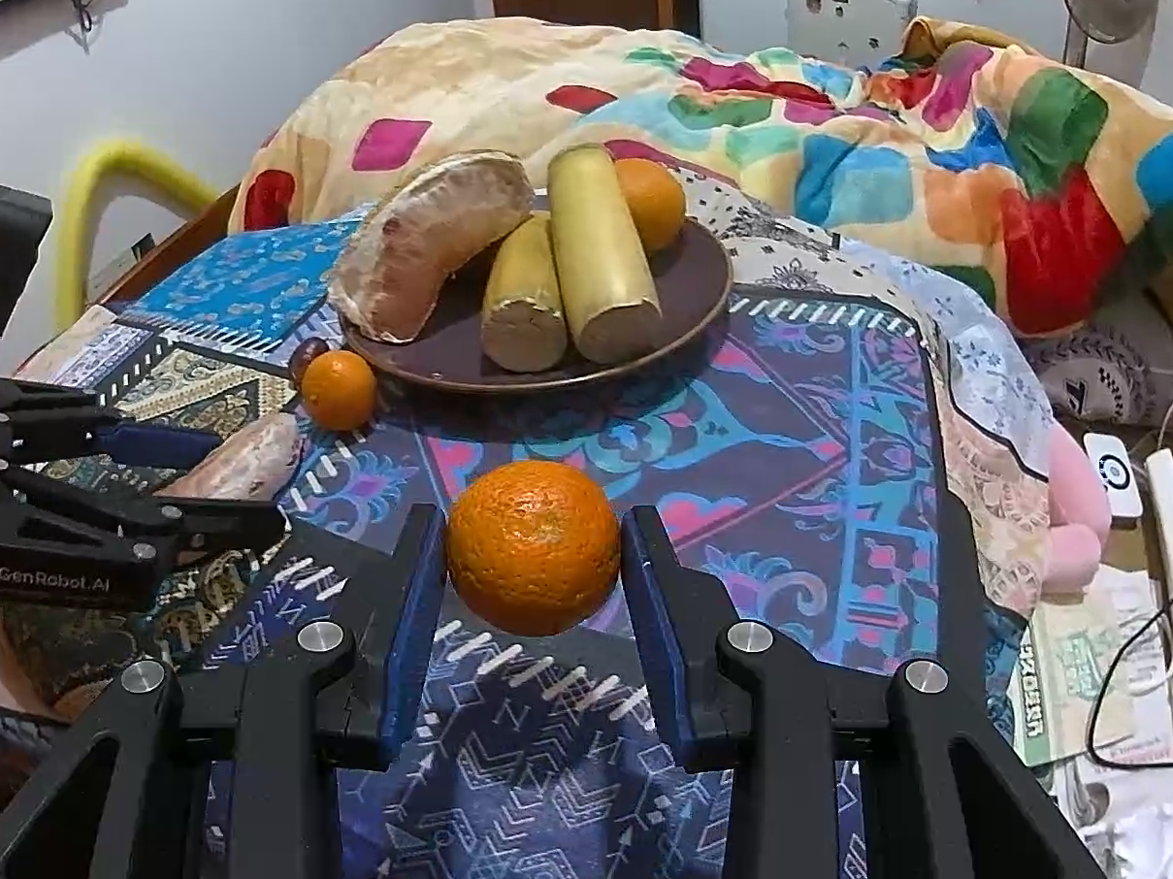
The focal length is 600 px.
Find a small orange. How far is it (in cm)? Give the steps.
Position in the image: (338, 381)
Edges: (338, 350), (338, 431)
Span in the image = 431 − 350 = 81 px
Physical span ≈ 3.3 cm
Distance = focal length × physical span ÷ span in the image = 600 × 3.3 ÷ 81 = 24.4 cm
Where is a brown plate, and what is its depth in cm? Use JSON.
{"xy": [693, 276], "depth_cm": 28.2}
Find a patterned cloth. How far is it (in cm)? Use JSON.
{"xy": [882, 163], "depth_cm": 48.3}
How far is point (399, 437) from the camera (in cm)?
23.8
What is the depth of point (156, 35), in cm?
107.1
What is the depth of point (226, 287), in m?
0.37
